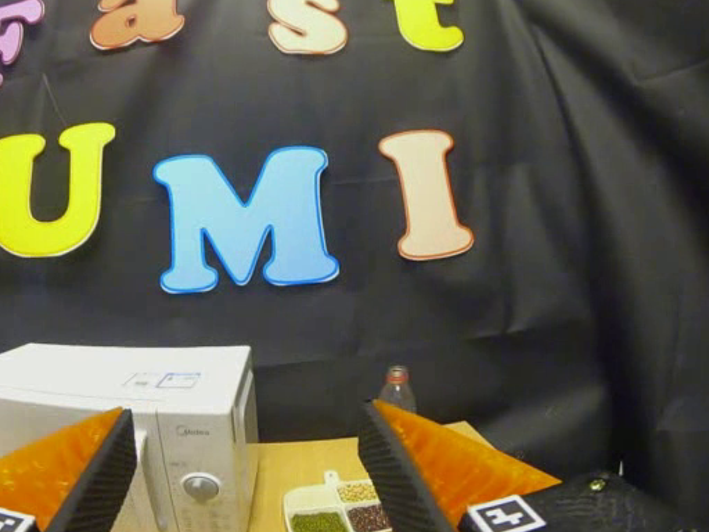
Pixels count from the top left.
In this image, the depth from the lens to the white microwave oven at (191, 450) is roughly 41.5 centimetres.
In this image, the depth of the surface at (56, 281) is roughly 73.8 centimetres.
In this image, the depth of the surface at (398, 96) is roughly 91.5 centimetres.
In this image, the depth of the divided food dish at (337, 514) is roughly 52.9 centimetres.
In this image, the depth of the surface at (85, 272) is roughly 75.5 centimetres.
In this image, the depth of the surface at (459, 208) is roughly 92.1 centimetres.
